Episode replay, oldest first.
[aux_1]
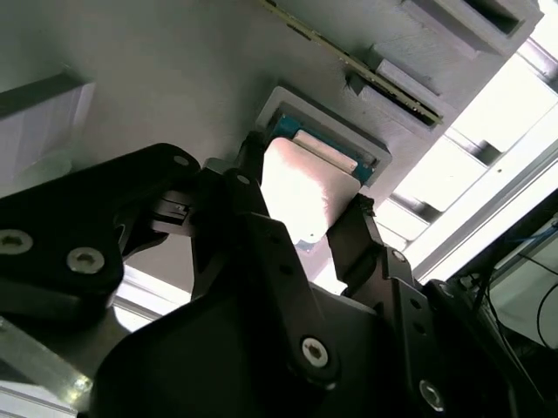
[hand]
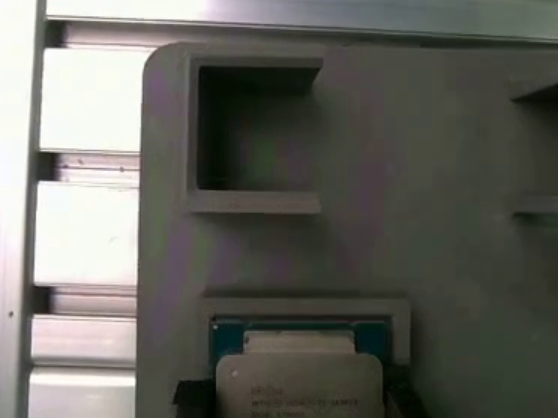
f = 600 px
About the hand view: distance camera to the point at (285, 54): 5 inches.
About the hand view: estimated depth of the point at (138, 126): 7 inches.
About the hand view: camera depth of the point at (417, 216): 7 inches.
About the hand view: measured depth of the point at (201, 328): 6 inches.
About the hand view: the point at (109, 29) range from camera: 7 inches.
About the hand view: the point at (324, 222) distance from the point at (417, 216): 1 inch.
